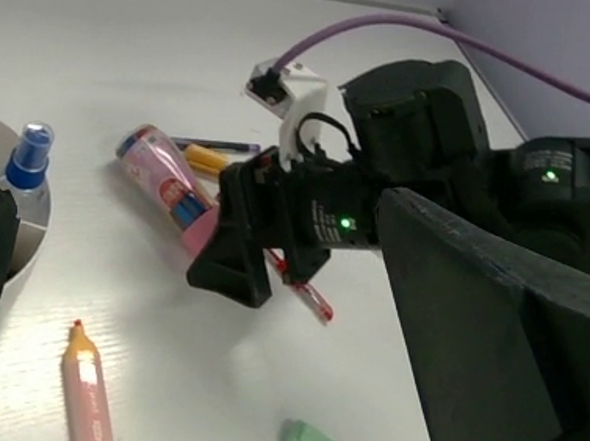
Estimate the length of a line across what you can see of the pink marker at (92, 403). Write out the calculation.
Actual size ≈ 2.5 cm
Edges: (68, 407), (106, 402)
Apparent size = sqrt((106 - 68)^2 + (407 - 402)^2) = 38 px
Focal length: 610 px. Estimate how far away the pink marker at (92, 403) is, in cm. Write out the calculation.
Distance from the camera = focal length * actual size / apparent size = 610 * 2.5 / 38 = 40.1 cm
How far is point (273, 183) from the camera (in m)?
0.402
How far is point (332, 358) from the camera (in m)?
0.507
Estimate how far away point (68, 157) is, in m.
0.522
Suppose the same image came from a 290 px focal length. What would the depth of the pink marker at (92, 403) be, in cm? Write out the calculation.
Distance from the camera = focal length * actual size / apparent size = 290 * 2.5 / 38 = 19.1 cm
